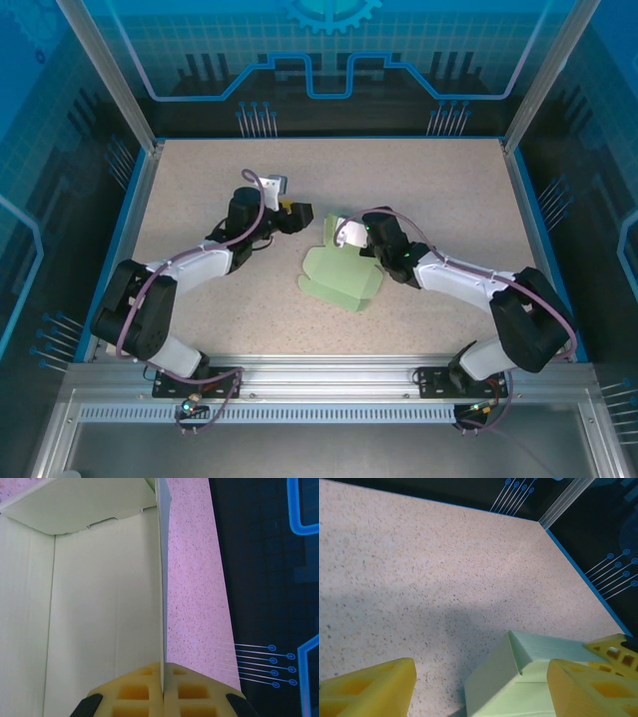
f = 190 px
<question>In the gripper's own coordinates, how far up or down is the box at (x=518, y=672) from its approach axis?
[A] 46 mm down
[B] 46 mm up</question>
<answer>[A] 46 mm down</answer>
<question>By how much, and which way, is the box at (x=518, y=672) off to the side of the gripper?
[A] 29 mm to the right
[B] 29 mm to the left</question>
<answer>[A] 29 mm to the right</answer>
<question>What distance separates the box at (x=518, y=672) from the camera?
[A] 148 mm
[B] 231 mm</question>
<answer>[A] 148 mm</answer>
